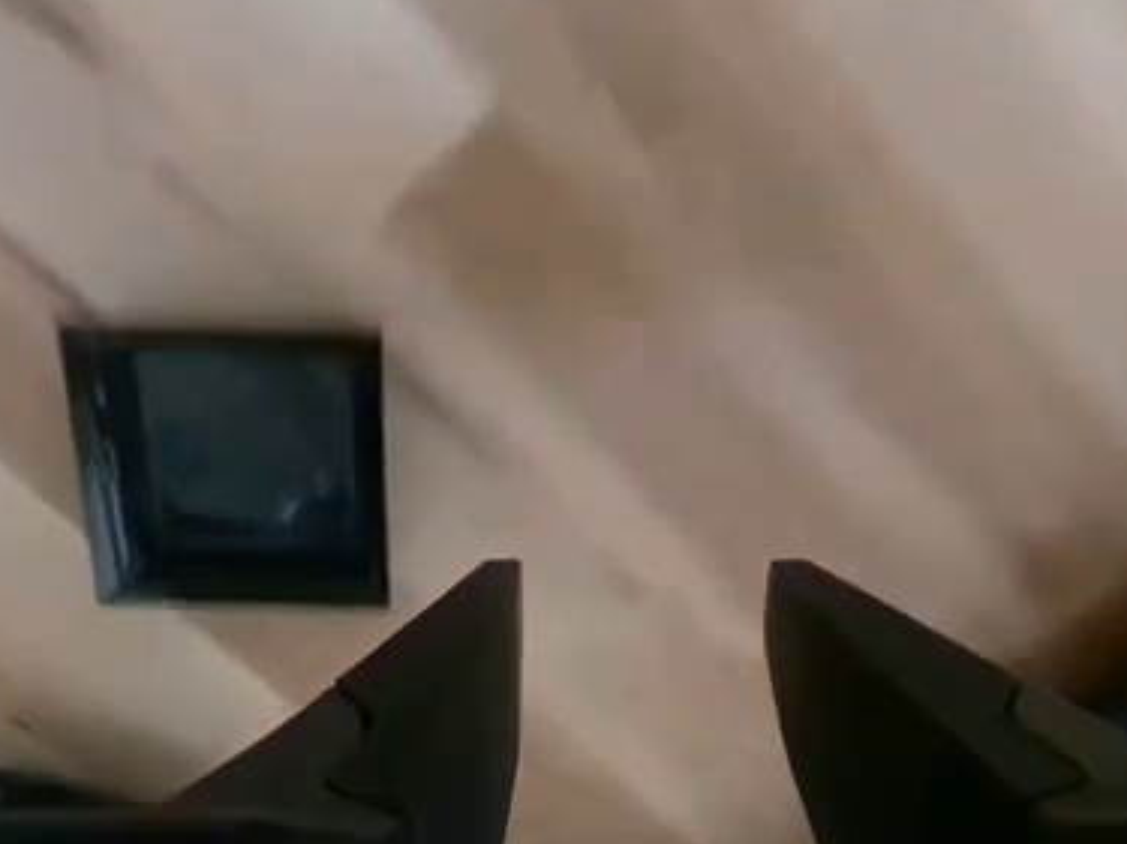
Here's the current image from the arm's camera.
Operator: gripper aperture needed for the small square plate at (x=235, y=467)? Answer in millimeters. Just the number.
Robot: 67
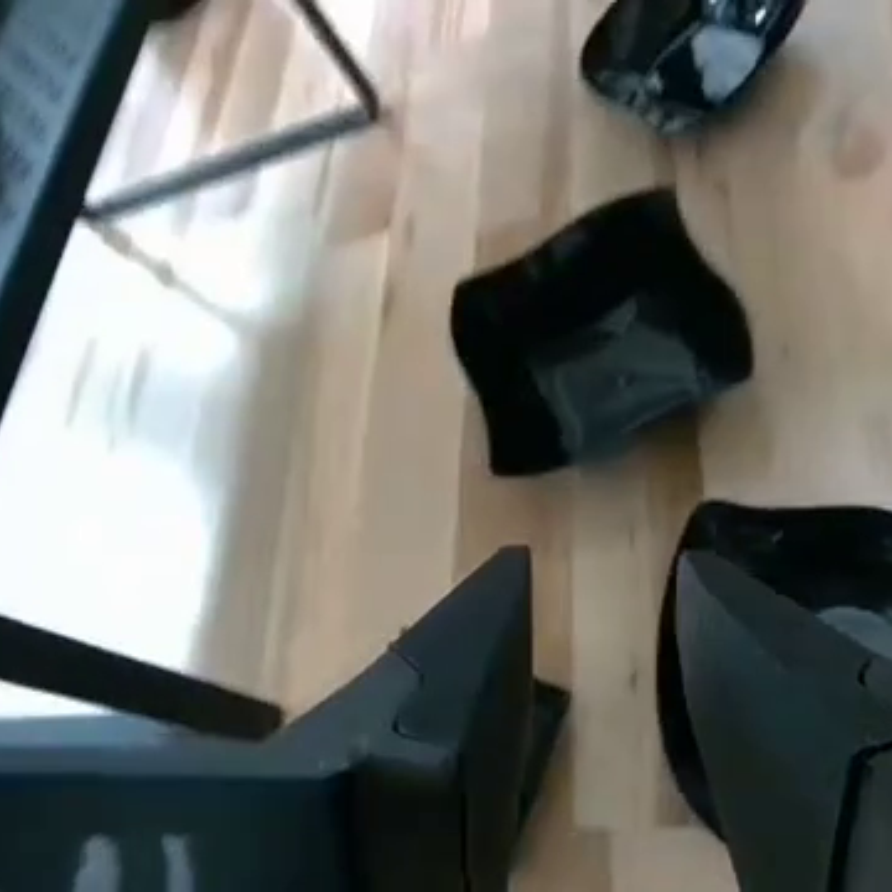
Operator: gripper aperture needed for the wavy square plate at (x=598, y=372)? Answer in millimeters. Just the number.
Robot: 87
